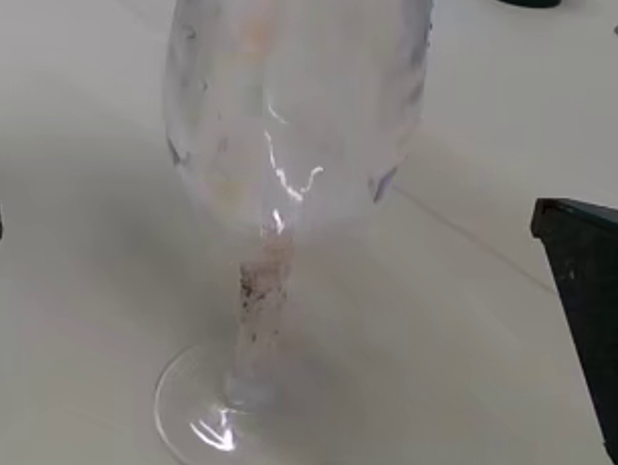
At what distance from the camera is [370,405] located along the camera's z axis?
299mm

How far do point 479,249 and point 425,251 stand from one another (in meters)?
0.03

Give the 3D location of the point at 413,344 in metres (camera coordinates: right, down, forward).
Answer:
(0.039, 0.043, 0.326)

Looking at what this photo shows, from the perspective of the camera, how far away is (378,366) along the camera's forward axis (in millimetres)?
314

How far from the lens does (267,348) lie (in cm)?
28.4

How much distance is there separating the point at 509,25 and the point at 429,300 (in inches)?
12.95

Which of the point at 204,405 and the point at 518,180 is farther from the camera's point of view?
the point at 518,180

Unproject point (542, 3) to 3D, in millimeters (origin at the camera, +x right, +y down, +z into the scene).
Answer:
(179, -178, 638)

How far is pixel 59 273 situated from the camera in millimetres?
327

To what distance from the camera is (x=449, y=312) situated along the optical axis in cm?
34.5

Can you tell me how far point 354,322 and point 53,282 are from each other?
0.12 metres

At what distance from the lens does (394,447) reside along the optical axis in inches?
11.27

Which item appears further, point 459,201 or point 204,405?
point 459,201

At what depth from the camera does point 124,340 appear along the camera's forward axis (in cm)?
30.4

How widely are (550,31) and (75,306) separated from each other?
1.425 ft

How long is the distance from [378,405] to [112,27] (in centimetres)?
34.3

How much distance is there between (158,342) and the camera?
30.6 centimetres

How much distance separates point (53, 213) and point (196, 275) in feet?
0.26

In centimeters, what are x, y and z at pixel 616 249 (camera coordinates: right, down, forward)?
(3.3, 0.2, 9.2)

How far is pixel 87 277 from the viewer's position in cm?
32.9
